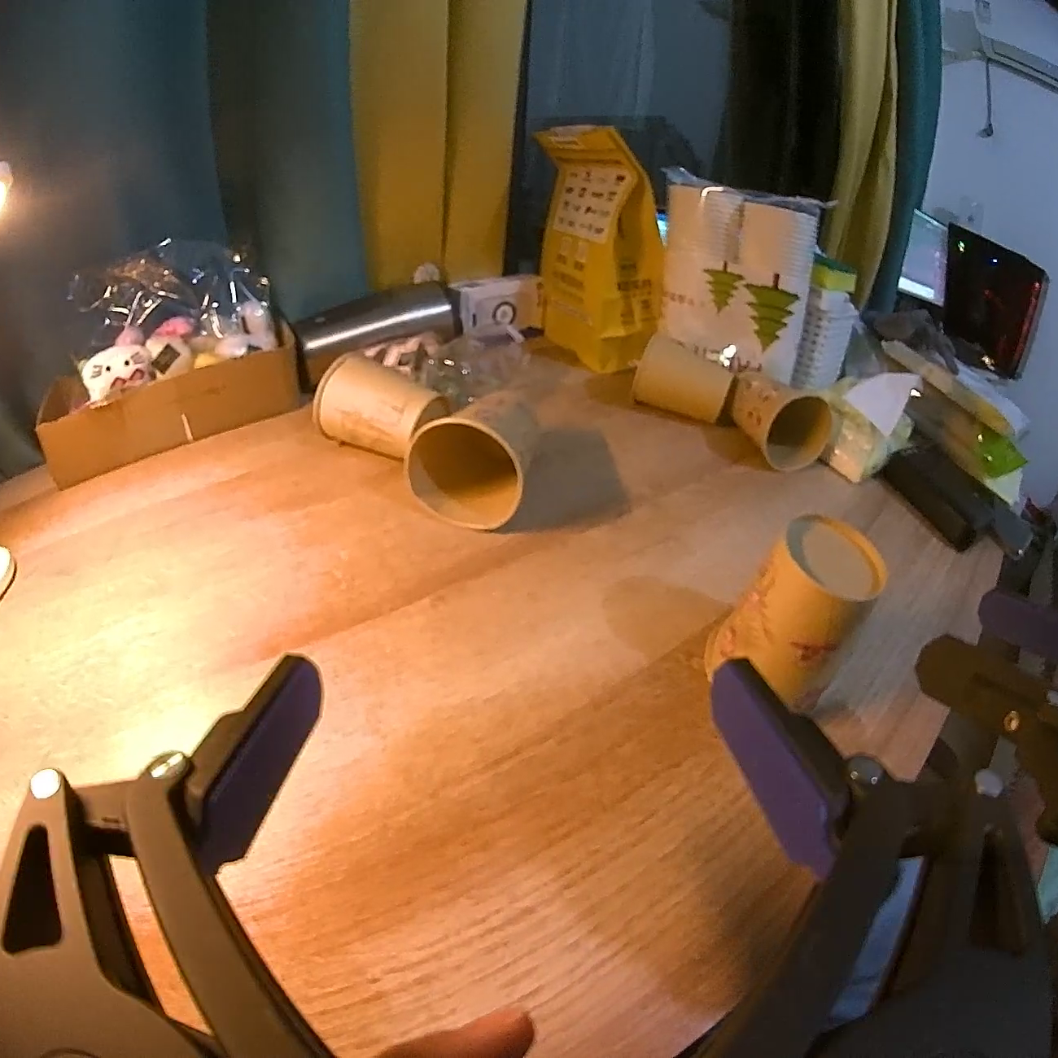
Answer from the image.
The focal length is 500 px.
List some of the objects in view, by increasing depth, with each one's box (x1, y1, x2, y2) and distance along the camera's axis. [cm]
- brown paper cup: [705, 515, 887, 709], 17.1 cm
- white plush toy: [81, 345, 154, 402], 29.2 cm
- cardboard box: [36, 335, 299, 488], 30.7 cm
- brown paper cup: [313, 352, 448, 459], 33.4 cm
- white plush toy: [146, 334, 195, 378], 33.5 cm
- brown paper cup: [404, 393, 540, 530], 33.8 cm
- clear plastic bag: [68, 239, 278, 403], 34.6 cm
- white plush toy: [214, 334, 251, 359], 38.2 cm
- clear plastic bag: [413, 327, 529, 412], 38.7 cm
- white paper cup stack: [791, 288, 859, 390], 38.8 cm
- brown paper cup: [732, 372, 833, 471], 39.3 cm
- brown paper cup: [632, 334, 735, 422], 40.5 cm
- white plush toy: [240, 299, 278, 350], 41.1 cm
- yellow paper bag: [536, 125, 663, 372], 44.6 cm
- small white box: [451, 274, 544, 333], 54.4 cm

